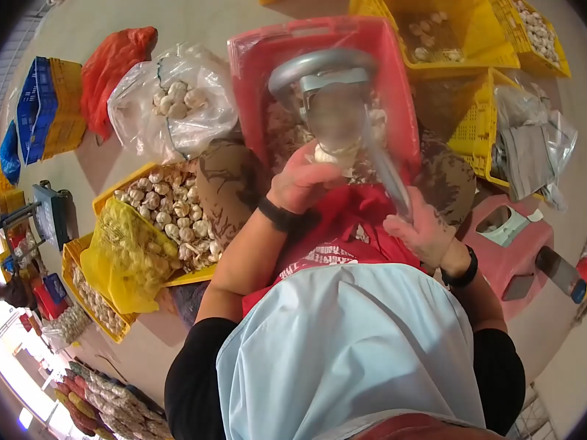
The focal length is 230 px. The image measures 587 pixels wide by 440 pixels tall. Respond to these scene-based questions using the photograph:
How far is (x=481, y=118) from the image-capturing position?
46.2cm

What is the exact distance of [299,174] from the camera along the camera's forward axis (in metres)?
0.276

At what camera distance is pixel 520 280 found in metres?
0.365

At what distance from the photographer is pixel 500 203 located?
0.515m

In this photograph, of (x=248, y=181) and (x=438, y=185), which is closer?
(x=248, y=181)

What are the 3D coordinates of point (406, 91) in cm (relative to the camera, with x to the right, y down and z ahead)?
(26.7, -30.6, 42.4)

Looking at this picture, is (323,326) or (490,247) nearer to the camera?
(323,326)

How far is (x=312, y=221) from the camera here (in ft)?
1.243

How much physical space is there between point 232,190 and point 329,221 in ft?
0.740

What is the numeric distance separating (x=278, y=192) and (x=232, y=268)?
12.9 cm

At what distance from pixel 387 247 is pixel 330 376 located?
35.3 cm

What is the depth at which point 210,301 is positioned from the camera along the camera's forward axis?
0.992 feet

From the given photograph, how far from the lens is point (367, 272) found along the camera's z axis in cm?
25.4

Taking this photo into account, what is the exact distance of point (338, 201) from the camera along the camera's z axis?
1.579 feet

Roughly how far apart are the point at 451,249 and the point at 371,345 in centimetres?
20.7

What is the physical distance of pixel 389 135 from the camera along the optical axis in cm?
56.3

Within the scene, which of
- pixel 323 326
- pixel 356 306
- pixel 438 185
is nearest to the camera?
pixel 323 326

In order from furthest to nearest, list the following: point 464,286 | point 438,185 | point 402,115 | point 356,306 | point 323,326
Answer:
1. point 402,115
2. point 438,185
3. point 464,286
4. point 356,306
5. point 323,326

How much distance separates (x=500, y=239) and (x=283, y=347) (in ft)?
2.253

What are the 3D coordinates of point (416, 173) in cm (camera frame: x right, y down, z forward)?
(30.5, -11.6, 49.2)

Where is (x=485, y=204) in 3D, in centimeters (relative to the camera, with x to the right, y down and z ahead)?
(64.9, -5.0, 55.6)

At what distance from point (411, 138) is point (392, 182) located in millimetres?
311
